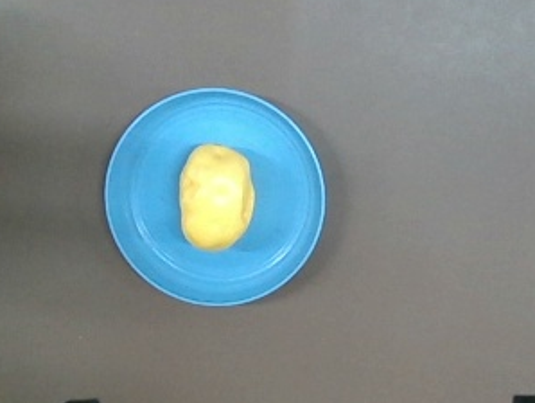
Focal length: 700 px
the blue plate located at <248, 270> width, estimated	198 millimeters.
